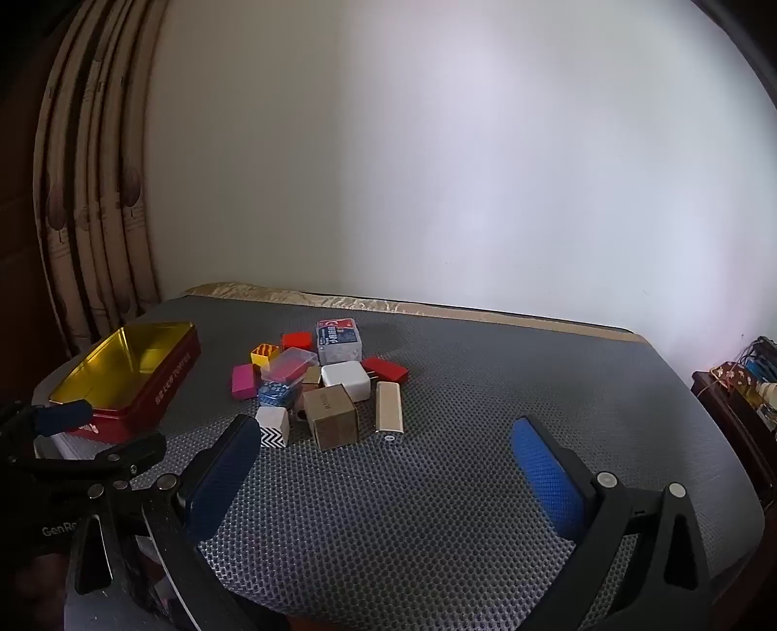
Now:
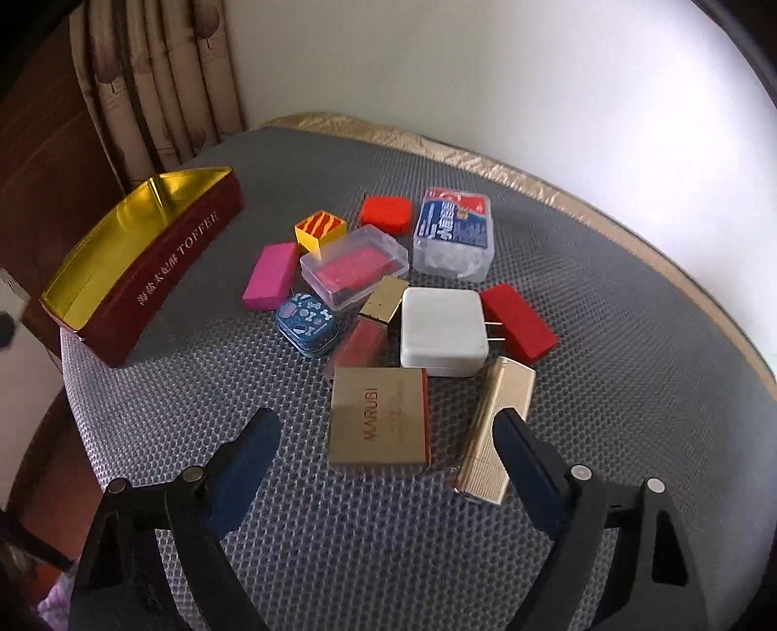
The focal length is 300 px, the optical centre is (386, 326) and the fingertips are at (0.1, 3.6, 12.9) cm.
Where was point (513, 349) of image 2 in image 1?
[384, 379]
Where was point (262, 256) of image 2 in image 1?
[234, 371]
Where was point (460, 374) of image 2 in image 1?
[361, 396]
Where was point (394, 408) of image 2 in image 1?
[334, 397]
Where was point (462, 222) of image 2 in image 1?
[341, 333]
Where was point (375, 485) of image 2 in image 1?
[338, 447]
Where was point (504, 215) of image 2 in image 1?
[365, 325]
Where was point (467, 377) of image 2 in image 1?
[366, 400]
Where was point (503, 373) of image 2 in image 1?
[382, 387]
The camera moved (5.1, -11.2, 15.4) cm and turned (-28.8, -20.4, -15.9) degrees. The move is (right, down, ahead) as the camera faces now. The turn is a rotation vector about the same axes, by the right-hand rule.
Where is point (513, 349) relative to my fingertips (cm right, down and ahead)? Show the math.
In image 1: (384, 379)
Lens distortion: small
With the camera's turn undone = (384, 379) rotated by (28.8, 20.4, 15.9) degrees = (505, 237)
Shift in y = 237 - 349 = -112 px
Pixels from centre = 237 - 326 = -89 px
Depth = (focal length × move down - pixels from centre × move ahead) / shift = (300 × (-11.2) - (-89) × 15.4) / (-112) = (-3360 - (-1370.6)) / (-112) = -1989.4 / (-112) = 17.8 cm
Right of the camera ≈ 8.0 cm
Down from the camera ≈ 1.5 cm
From the fingertips = (right, down, depth) - fingertips = (8.0, 1.5, 17.8) - (0.1, 3.6, 12.9) = (7.9, -2.1, 4.9) cm
Between the fingers? no
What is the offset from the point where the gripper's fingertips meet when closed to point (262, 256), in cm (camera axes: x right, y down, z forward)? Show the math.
In image 1: (234, 371)
Lens distortion: too large to triangulate
Depth ≈ 22.9 cm
Right of the camera ≈ -10.3 cm
Down from the camera ≈ -5.9 cm
From the fingertips = (right, down, depth) - fingertips = (-10.3, -5.9, 22.9) - (0.1, 3.6, 12.9) = (-10.4, -9.5, 10.0) cm
Between the fingers? no
